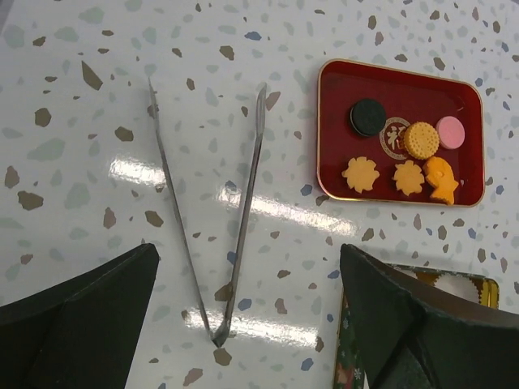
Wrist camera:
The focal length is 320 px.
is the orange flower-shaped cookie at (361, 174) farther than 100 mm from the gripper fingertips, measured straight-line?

yes

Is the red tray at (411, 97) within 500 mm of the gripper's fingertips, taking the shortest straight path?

yes

